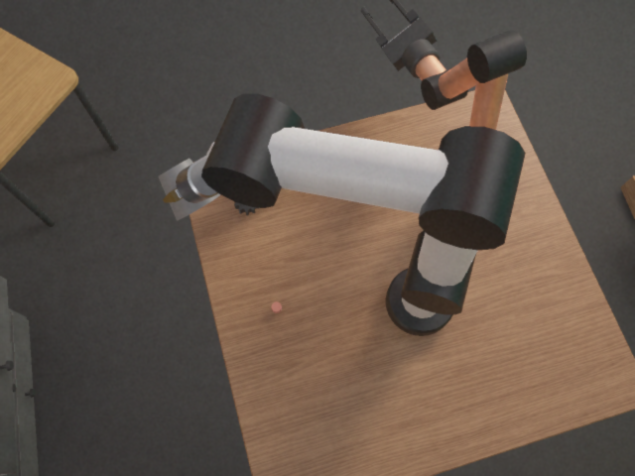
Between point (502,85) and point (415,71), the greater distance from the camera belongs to point (415,71).
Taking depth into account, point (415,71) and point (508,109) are 0.9 ft apart.
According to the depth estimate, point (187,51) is 8.2 ft from the camera.
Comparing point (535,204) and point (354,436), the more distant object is point (535,204).
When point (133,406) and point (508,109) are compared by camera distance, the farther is point (133,406).
